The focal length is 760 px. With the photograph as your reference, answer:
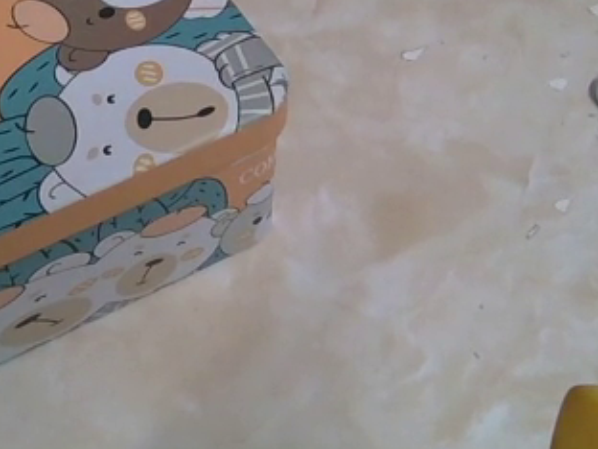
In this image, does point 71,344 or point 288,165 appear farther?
point 288,165

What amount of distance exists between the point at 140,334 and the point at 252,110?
87 mm

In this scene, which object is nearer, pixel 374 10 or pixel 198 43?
pixel 198 43

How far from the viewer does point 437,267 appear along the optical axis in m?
0.261

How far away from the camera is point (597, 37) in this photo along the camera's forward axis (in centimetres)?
31.8

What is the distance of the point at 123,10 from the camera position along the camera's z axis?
0.696 feet

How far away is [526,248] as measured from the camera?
0.267 meters

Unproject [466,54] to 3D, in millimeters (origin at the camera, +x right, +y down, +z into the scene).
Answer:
(66, -68, 309)

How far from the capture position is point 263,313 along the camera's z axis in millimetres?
248

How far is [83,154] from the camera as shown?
18.6cm

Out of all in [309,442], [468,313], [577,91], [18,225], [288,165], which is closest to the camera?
[18,225]

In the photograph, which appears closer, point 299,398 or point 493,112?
point 299,398

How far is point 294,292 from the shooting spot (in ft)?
0.827

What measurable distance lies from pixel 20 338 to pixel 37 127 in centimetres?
7.1

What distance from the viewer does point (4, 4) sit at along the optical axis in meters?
0.212

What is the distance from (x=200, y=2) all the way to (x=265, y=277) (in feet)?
0.303

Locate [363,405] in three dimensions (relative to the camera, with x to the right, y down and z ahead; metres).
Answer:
(0.018, 0.053, 0.235)

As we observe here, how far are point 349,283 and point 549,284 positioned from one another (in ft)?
0.207

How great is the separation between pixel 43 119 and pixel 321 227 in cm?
10.9

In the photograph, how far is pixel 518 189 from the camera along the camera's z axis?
27.9cm

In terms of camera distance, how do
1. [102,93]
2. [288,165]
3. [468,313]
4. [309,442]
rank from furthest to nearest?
[288,165] → [468,313] → [309,442] → [102,93]

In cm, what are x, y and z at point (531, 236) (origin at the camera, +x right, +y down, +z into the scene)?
(7.6, 0.3, 26.9)

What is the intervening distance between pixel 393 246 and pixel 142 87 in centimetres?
10.7
